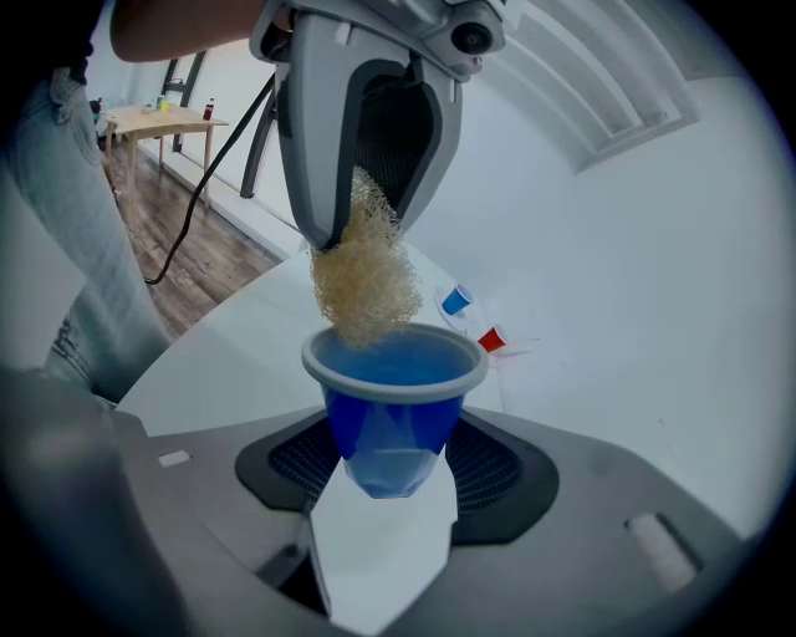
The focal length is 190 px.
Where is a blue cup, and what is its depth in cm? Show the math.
Position in the image: (460, 297)
Edges: (446, 311), (468, 289)
Size in the image = √((468 − 446)² + (311 − 289)²) = 31 px
Physical size ≈ 9.0 cm
Distance from the camera = focal length × physical size ÷ size in the image = 190 × 9.0 ÷ 31 = 55.2 cm
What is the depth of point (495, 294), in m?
0.765
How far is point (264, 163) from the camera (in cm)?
116.9
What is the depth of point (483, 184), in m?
0.790
